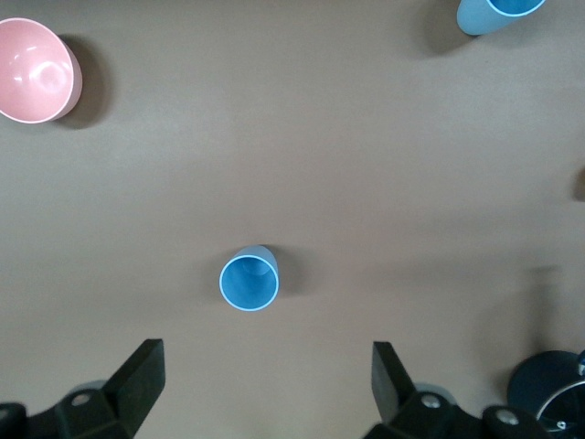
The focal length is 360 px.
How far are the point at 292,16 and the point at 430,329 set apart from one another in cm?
53.0

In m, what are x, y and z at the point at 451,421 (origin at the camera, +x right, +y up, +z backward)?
(0.043, -0.056, -0.097)

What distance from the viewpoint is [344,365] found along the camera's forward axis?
59.8 centimetres

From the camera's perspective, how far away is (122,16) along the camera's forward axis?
0.51 metres

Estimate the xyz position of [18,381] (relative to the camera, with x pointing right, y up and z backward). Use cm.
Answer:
(-49.3, -28.7, -62.6)

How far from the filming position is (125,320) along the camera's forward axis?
598mm

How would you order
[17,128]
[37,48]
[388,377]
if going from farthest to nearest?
[17,128]
[37,48]
[388,377]

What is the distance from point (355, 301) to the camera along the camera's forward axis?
57.6 cm

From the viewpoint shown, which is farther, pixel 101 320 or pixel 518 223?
pixel 101 320

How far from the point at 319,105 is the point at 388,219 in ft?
0.66

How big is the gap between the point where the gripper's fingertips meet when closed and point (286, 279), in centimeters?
41.2

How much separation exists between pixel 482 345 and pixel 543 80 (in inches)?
16.48

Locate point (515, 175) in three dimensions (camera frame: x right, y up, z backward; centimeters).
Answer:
(33.5, 6.9, -53.1)

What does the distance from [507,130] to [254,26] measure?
402mm

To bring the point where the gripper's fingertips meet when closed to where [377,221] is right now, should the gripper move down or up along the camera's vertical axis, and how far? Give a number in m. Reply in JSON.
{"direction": "up", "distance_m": 0.058}

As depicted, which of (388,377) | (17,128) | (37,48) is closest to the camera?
(388,377)

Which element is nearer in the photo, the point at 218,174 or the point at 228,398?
the point at 218,174

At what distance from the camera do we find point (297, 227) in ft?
1.83

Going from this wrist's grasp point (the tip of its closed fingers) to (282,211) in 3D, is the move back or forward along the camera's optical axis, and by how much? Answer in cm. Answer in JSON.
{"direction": "forward", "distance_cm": 39.1}

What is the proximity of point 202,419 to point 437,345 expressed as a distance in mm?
430

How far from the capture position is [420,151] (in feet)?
1.74

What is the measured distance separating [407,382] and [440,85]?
0.50 meters

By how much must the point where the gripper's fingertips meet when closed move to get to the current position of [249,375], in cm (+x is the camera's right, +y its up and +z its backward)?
(-6.8, -20.7, -44.4)

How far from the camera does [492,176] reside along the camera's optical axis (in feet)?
1.75

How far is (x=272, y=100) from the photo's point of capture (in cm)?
52.5

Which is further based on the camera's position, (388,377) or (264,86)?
(264,86)

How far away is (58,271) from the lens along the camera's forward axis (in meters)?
0.59
